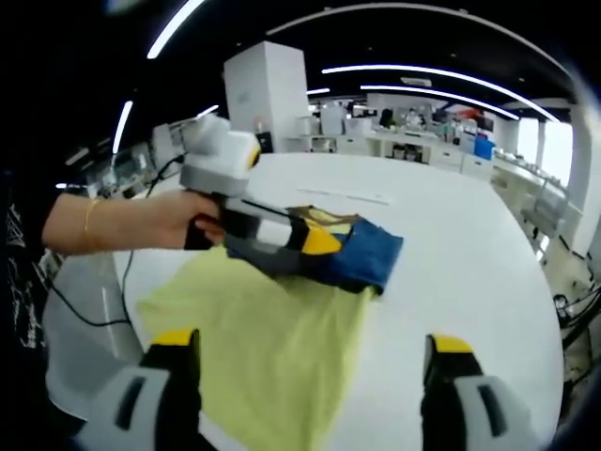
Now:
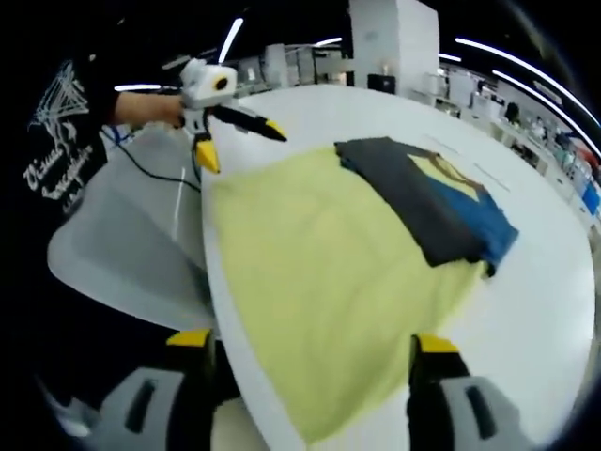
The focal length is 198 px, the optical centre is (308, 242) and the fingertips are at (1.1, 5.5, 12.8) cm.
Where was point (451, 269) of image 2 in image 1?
[340, 308]
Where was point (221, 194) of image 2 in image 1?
[146, 311]
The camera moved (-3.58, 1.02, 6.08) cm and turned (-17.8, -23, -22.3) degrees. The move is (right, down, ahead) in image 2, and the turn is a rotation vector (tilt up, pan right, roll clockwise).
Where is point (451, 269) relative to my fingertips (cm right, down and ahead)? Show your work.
Match in image 1: (340, 308)
Lens distortion: too large to triangulate
Depth ≈ 16.4 cm
Right of the camera ≈ 14.6 cm
Down from the camera ≈ 2.8 cm
Offset = (right, down, depth) − fingertips = (14.6, 2.8, 16.4) − (1.1, 5.5, 12.8) = (13.5, -2.7, 3.6) cm
Between the fingers? no
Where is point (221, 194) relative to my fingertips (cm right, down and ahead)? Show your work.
Match in image 1: (146, 311)
Lens distortion: too large to triangulate
Depth ≈ 29.7 cm
Right of the camera ≈ -14.5 cm
Down from the camera ≈ -7.8 cm
Offset = (right, down, depth) − fingertips = (-14.5, -7.8, 29.7) − (1.1, 5.5, 12.8) = (-15.6, -13.3, 16.9) cm
Between the fingers? no
